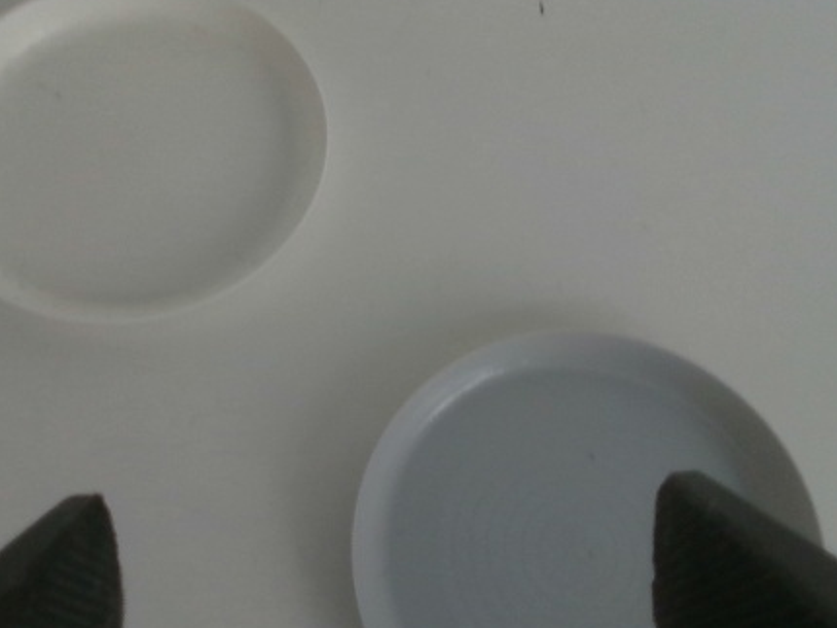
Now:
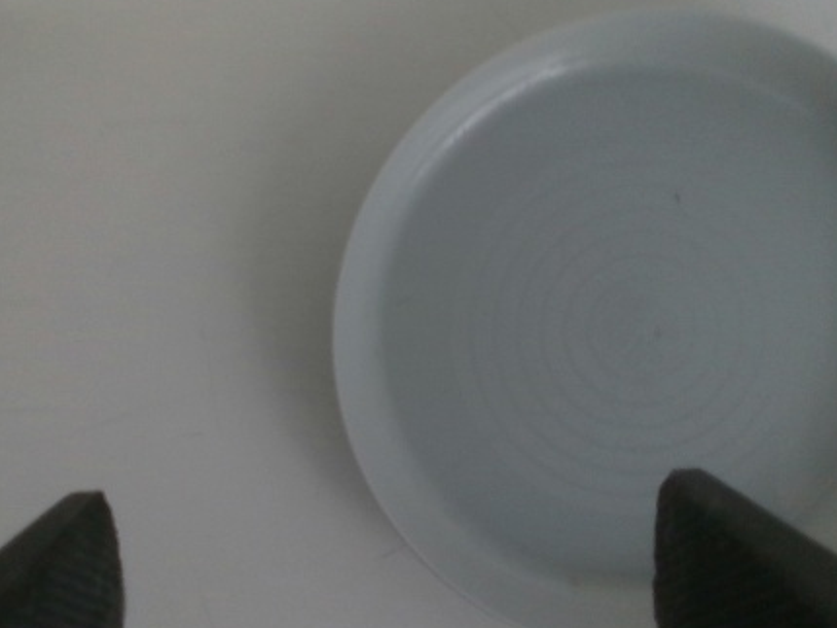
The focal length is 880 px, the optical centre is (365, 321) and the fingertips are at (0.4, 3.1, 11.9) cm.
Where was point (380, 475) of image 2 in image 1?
out of view
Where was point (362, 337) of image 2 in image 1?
[372, 558]
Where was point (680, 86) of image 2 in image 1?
[585, 380]
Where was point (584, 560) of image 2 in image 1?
out of view
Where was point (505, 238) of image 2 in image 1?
[472, 485]
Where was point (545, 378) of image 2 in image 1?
[509, 589]
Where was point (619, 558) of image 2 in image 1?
out of view
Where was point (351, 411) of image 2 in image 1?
[364, 611]
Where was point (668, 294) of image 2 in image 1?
[594, 525]
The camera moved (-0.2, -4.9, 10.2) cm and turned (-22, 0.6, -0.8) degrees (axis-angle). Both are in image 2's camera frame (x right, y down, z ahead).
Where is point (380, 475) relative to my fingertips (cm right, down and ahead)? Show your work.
Match in image 1: out of view, so can't triangulate
Depth by eye: about 25.2 cm
Right of the camera = (x - centre x) * depth / focal length = (380 - 365) * 25.2 / 880 = 0.4 cm
Down from the camera = (y - centre y) * depth / focal length = (475 - 321) * 25.2 / 880 = 4.4 cm
Offset = (right, down, depth) - fingertips = (0.4, 4.4, 25.2) - (0.4, 3.1, 11.9) = (0.0, 1.3, 13.3) cm
If I closed now, would that point be between the fingertips? no
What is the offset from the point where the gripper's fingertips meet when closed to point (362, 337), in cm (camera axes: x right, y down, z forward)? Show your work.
Match in image 1: (372, 558)
Lens distortion: small
Without the rotation = (372, 558) rotated by (22, -0.6, 0.8) degrees = (362, 214)
Parallax in y = 214 - 337 = -123 px
Pixels from centre = 214 - 321 = -107 px
Depth = (focal length * move down - pixels from centre * move ahead) / parallax = (880 * (-4.9) - (-107) * 10.2) / (-123) = (-4312 - (-1091.4)) / (-123) = -3220.6 / (-123) = 26.2 cm
Right of the camera = (x - centre x) * depth / focal length = (362 - 365) * 26.2 / 880 = -0.1 cm
Down from the camera = (y - centre y) * depth / focal length = (337 - 321) * 26.2 / 880 = 0.5 cm
Offset = (right, down, depth) - fingertips = (-0.1, 0.5, 26.2) - (0.4, 3.1, 11.9) = (-0.5, -2.6, 14.3) cm
If I closed now, would that point be between the fingertips? no
